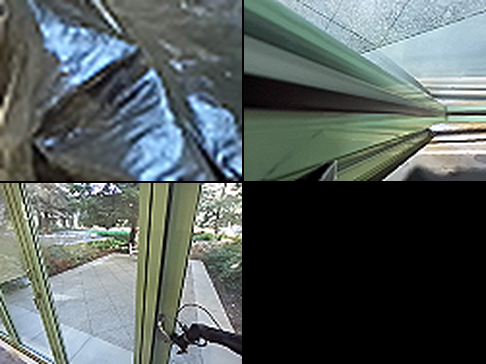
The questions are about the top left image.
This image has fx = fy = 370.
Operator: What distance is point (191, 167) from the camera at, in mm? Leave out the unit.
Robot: 125
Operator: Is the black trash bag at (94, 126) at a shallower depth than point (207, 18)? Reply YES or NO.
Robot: YES
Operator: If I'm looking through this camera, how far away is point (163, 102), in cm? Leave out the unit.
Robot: 13.5
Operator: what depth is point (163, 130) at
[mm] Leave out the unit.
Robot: 132
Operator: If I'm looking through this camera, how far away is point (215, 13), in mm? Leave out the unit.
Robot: 177
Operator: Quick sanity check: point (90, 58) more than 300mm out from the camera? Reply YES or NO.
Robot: NO
